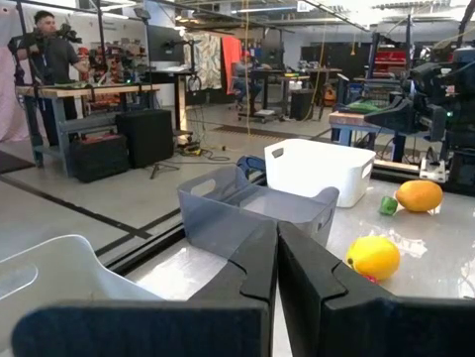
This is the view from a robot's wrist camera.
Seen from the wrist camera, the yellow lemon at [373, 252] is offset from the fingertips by 131 mm to the right.
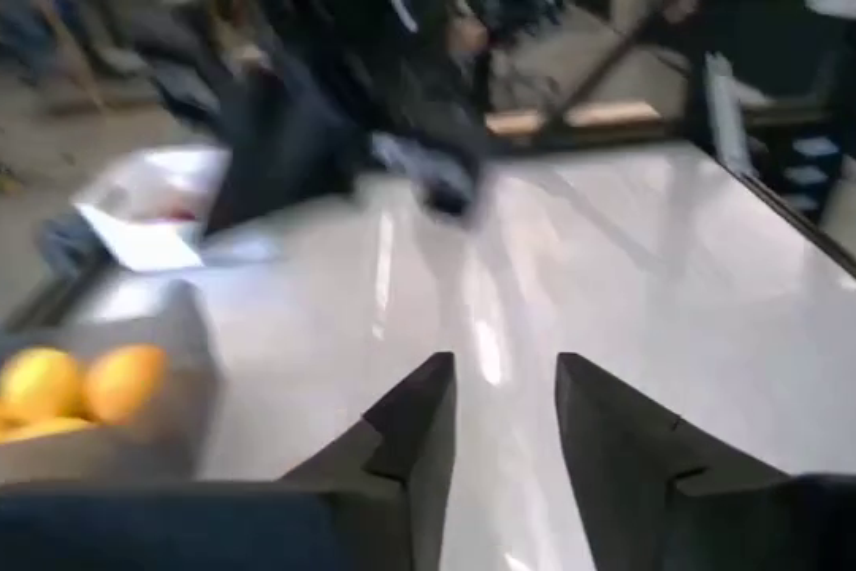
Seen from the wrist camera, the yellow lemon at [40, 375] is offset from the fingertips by 302 mm to the left.
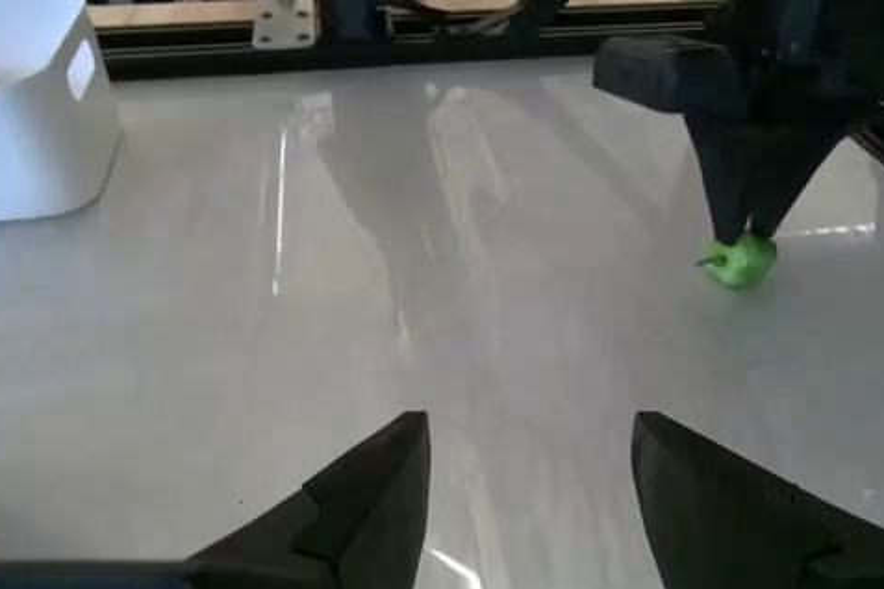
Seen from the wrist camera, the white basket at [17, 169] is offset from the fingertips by 260 mm to the left.
